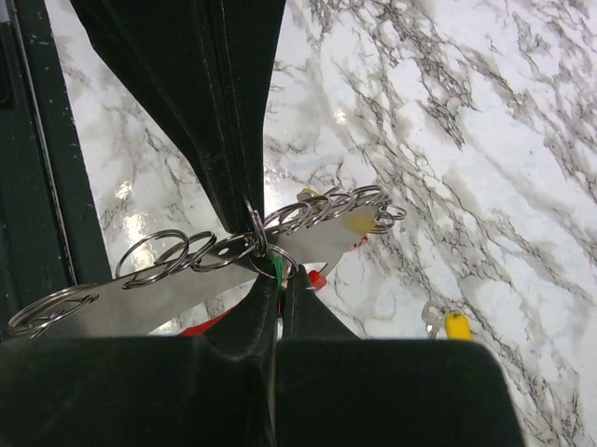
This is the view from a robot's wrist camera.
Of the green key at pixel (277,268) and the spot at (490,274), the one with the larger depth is the spot at (490,274).
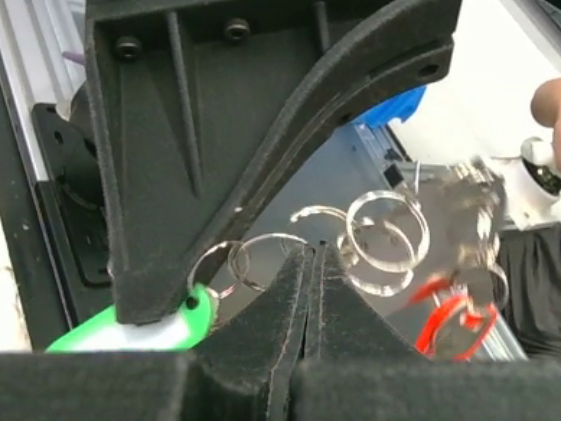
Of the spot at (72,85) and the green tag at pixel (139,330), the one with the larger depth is the spot at (72,85).
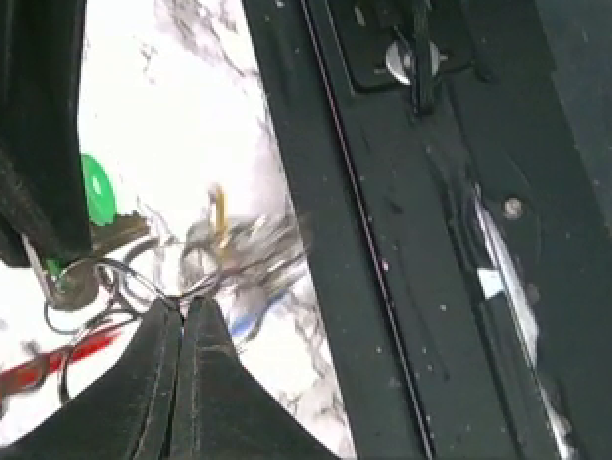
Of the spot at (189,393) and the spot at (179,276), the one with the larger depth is the spot at (179,276).
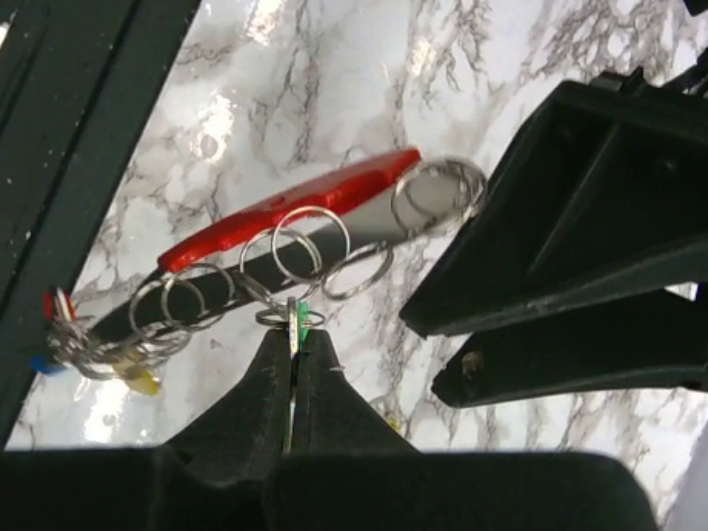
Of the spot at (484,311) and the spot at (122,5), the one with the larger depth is the spot at (122,5).
